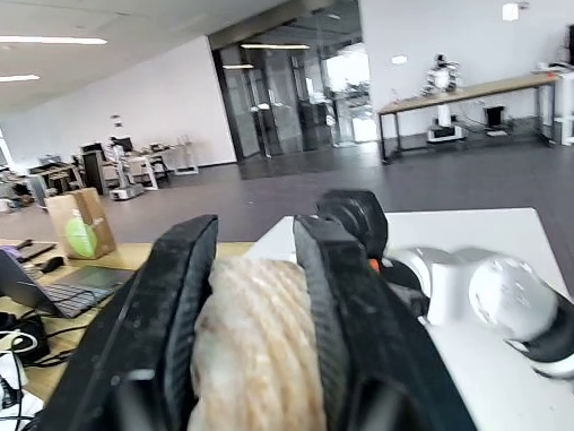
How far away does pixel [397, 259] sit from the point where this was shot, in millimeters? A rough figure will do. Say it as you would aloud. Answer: Three hundred fifty-eight millimetres
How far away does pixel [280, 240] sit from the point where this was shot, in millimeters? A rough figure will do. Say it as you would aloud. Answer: One thousand seventy-two millimetres
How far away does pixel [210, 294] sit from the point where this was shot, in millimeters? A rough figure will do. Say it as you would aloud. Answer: Seventy-eight millimetres
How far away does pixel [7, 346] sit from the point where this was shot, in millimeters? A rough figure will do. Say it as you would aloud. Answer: Six hundred seventy-two millimetres
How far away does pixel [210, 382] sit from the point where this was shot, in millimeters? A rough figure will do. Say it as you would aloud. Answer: Sixty-four millimetres
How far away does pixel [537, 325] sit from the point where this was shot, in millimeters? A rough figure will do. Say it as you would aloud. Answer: Three hundred twenty millimetres
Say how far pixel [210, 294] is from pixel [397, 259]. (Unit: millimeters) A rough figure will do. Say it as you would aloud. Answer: Three hundred nine millimetres
